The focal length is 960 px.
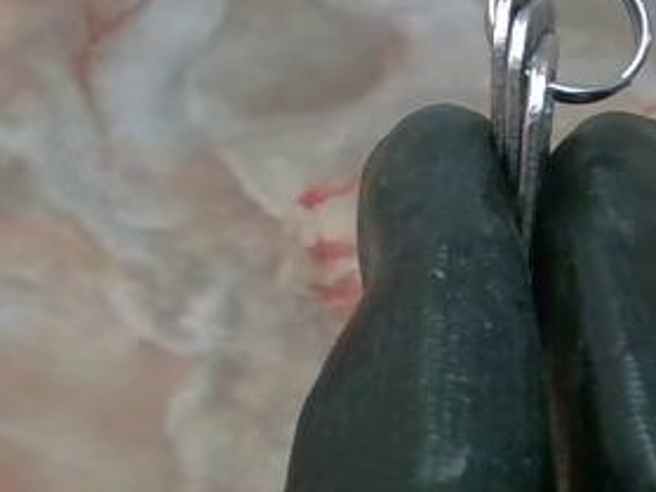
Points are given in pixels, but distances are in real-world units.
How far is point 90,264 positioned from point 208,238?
39mm

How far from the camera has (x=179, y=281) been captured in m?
0.346

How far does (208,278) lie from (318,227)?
4.2cm

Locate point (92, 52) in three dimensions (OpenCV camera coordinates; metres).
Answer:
(-0.071, -0.059, 0.295)

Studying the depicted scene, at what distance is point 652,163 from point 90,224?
0.870ft

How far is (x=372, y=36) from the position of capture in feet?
1.021

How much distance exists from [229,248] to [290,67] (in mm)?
70

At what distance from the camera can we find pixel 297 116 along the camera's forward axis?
0.321 m

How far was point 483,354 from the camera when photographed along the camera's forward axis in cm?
6.5

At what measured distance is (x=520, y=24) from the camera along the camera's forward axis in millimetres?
95

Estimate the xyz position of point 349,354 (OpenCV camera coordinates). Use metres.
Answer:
(0.002, 0.008, 0.070)

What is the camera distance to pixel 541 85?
0.291 ft

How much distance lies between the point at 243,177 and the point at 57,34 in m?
0.076

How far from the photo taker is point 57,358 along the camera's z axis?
0.353 meters

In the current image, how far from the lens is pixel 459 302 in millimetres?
68

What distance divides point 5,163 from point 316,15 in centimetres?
10.6

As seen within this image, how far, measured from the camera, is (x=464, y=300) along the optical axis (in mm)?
69

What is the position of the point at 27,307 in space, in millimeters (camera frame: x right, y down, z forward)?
(-99, 19, 339)
